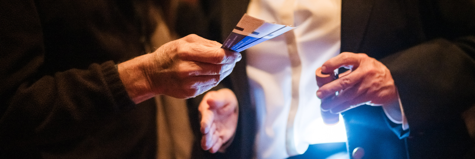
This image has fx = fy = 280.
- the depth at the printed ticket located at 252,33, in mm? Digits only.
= 416
